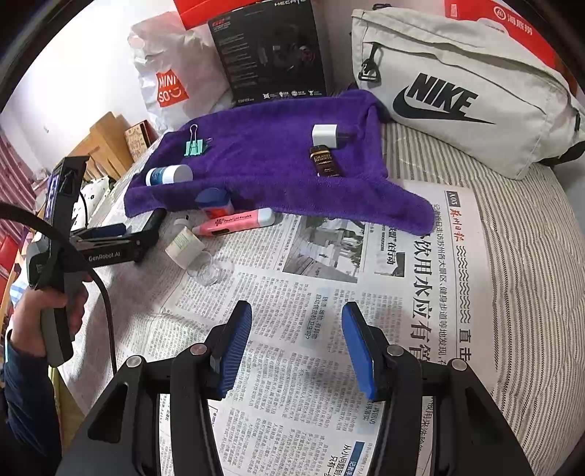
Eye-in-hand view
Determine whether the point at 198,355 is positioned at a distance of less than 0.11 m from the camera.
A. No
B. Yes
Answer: B
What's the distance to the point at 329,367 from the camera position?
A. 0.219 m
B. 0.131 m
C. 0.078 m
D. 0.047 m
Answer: B
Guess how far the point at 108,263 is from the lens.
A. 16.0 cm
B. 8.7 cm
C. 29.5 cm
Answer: A
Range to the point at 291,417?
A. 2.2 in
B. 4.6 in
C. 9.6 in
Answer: B
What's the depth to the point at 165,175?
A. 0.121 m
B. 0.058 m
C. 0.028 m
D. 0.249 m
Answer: D
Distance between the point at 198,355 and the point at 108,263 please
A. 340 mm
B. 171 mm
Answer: B
